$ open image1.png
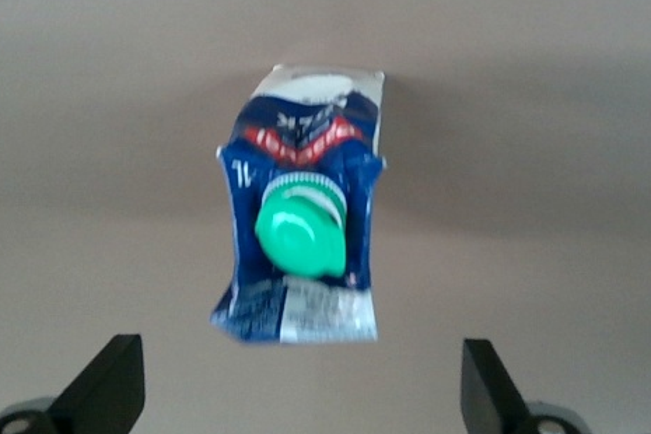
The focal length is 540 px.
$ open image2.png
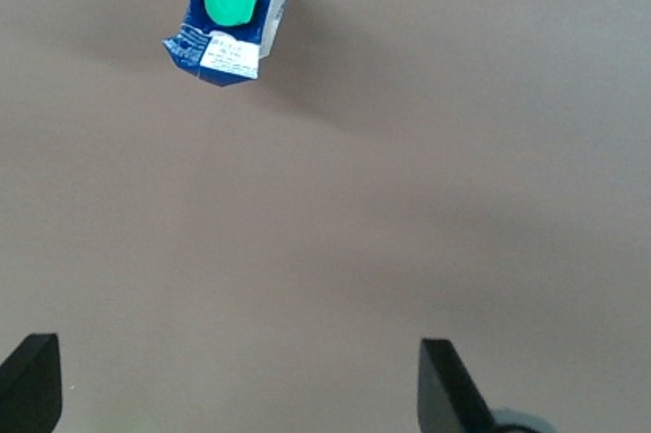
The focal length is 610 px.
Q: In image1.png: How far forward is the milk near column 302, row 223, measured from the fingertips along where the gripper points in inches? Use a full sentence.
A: The fingertips would draw even with the milk near column 302, row 223 after a forward move of 0.8in.
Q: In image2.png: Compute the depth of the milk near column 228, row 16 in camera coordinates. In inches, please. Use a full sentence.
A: The milk near column 228, row 16 appears at a camera distance of 14.6in.
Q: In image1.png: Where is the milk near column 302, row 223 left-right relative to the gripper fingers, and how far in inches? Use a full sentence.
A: In the left-right direction, the milk near column 302, row 223 is displaced from the claw by 0.1in to the left.
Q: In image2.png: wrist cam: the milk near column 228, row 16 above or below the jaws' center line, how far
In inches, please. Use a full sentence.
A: Looking through the wrist camera, the vertical separation between the gripper's forward line and the milk near column 228, row 16 is 4.1in up.
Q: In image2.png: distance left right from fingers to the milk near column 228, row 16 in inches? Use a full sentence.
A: The left/right displacement of the milk near column 228, row 16 relative to the tool tip is 0.9in to the left.
